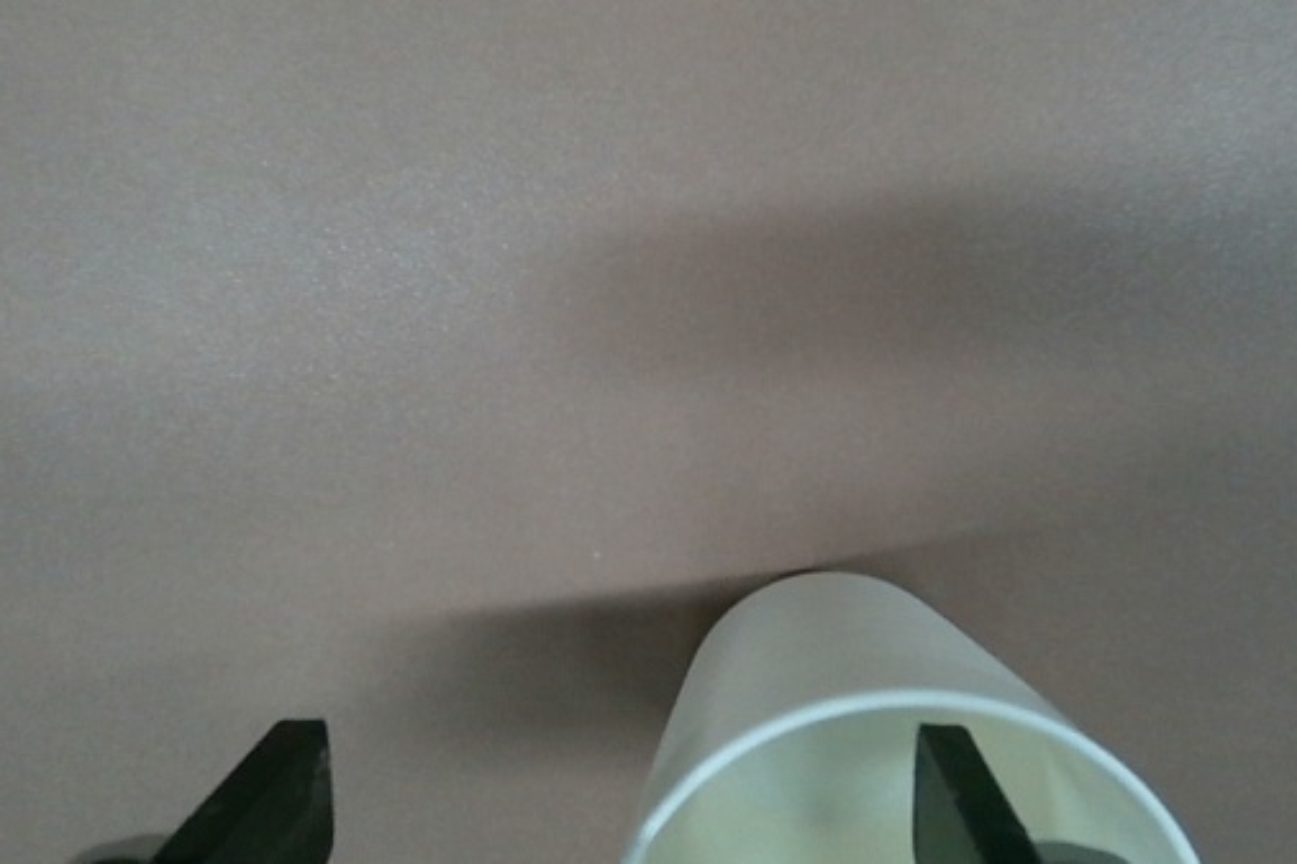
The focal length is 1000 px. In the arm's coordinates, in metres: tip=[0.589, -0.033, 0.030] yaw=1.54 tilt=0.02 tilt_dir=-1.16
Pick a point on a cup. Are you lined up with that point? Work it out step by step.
Cup: at (844, 742)
Going straight down, the gripper lands at: (622, 779)
Offset right in the image ≈ 0.042 m
Offset up in the image ≈ -0.012 m (measured in the arm's xy plane; from this camera angle, the point appears above the landing spot)
Image right, in the arm's axes = (cos(yaw), sin(yaw)) = (cos(1.54), sin(1.54)) = (0.031, 1.000)
Image up, in the arm's axes = (-sin(yaw), cos(yaw)) = (-1.000, 0.031)
Move = offset right × image right + offset up × image up = 0.042 × (0.031, 1.000) + (-0.012) × (-1.000, 0.031) = (0.013, 0.042) m
Goal = tip + move = (0.589, -0.033) + (0.013, 0.042) = (0.602, 0.009) m
Length of the move = √(0.013² + 0.042²) = 0.044 m
Lined up (within 0.02 m)? 0.044 ≥ 0.02, so no
